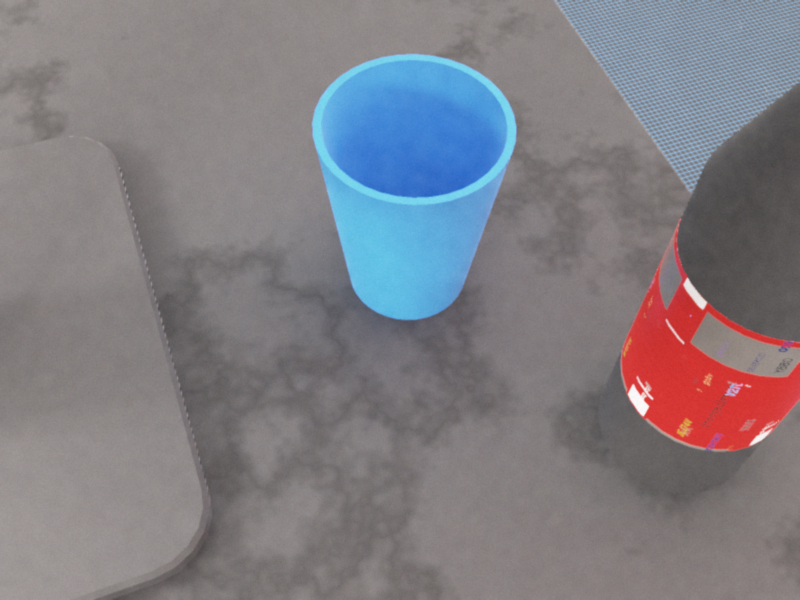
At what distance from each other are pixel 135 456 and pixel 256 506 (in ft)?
0.161

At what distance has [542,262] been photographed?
1.336 feet

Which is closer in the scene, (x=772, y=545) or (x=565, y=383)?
(x=772, y=545)

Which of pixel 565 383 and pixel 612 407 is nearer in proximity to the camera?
pixel 612 407

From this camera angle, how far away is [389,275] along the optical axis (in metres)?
0.356

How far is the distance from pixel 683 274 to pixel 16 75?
0.357 meters

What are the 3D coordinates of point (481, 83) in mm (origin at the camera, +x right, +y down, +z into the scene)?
(30, -80, 339)

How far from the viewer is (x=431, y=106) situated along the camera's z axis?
360mm

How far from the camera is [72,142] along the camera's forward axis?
1.401 ft

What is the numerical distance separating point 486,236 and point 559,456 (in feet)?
0.359

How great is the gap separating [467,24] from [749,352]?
11.36 inches

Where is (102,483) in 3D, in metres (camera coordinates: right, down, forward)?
(-0.110, 0.068, 0.337)

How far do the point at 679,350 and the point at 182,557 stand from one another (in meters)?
0.185

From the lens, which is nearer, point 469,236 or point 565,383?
point 469,236

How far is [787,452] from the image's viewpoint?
1.181ft

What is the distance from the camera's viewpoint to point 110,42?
47.8 cm

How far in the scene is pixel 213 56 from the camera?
47.4cm

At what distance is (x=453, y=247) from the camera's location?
1.119 feet

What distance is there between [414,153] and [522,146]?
0.280 ft

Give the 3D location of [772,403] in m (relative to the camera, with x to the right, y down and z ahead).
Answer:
(0.117, 0.032, 0.286)

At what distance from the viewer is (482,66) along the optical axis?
0.474 meters
